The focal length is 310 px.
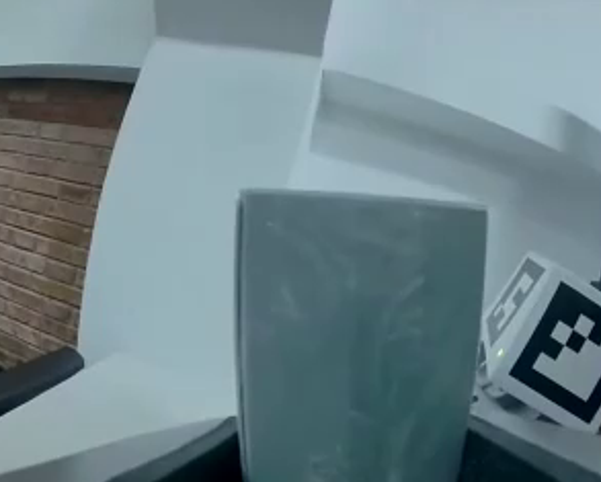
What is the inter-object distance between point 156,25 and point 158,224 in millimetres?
481

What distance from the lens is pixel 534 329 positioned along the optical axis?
4.52 inches

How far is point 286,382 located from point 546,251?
1045mm

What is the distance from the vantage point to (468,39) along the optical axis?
25.73 inches

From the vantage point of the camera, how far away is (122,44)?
0.715m

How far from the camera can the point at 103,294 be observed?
2.080ft

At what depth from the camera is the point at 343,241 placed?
6.1 centimetres

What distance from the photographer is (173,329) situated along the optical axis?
2.046 ft

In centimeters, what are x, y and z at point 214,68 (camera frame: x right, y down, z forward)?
(-19.8, -38.5, 64.9)

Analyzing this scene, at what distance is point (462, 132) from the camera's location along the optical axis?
745 millimetres

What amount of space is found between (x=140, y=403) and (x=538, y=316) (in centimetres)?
55.7

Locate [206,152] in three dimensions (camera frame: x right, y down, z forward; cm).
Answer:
(-20.0, -18.6, 64.0)

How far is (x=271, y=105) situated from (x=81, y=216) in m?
0.657

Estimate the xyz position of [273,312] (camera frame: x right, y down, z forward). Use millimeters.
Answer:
(-6, 14, 61)

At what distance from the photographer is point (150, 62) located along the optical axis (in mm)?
661

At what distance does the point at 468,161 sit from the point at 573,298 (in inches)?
31.93

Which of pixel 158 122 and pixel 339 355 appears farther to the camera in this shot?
pixel 158 122

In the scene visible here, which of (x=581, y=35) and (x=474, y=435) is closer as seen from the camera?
(x=474, y=435)

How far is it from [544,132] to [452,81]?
0.281m

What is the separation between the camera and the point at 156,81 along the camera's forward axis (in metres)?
0.656

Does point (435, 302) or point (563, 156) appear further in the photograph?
point (563, 156)
